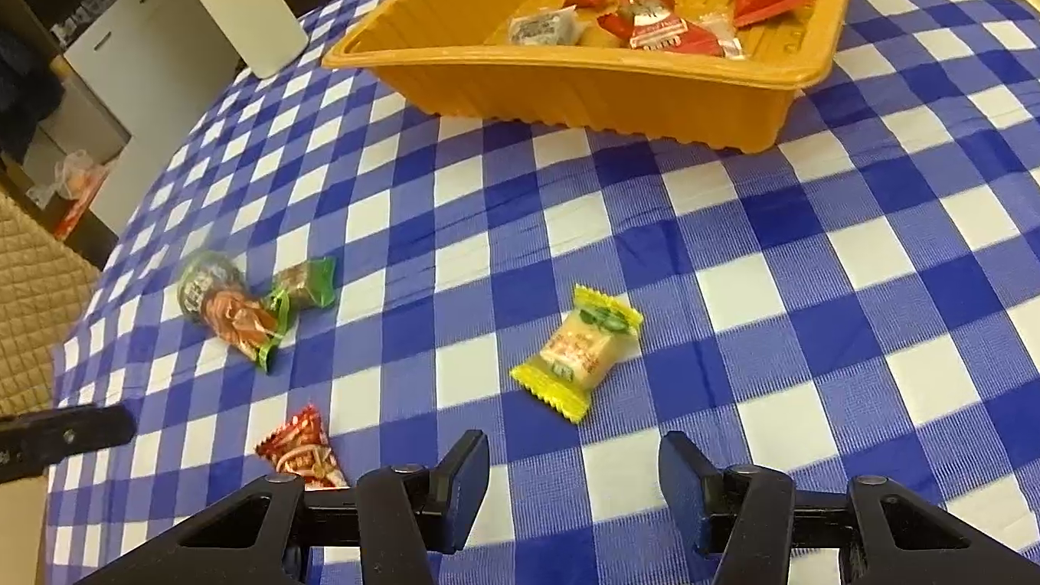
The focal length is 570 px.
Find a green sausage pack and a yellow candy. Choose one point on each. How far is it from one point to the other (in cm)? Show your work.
Green sausage pack: pixel (227, 308), depth ≈ 26.5 cm
Yellow candy: pixel (579, 351), depth ≈ 20.3 cm
Difference across the image ≈ 18.7 cm
Depth difference = 26.5 - 20.3 = 6.2 cm
Distance = √(difference across the image² + depth difference²) = √(18.7² + 6.2²) = 19.7 cm
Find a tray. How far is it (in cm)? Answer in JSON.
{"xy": [614, 99], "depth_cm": 24.1}
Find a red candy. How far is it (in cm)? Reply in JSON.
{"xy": [303, 451], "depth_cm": 21.2}
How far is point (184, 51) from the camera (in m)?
2.032
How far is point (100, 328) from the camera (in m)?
0.338
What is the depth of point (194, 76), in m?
2.110
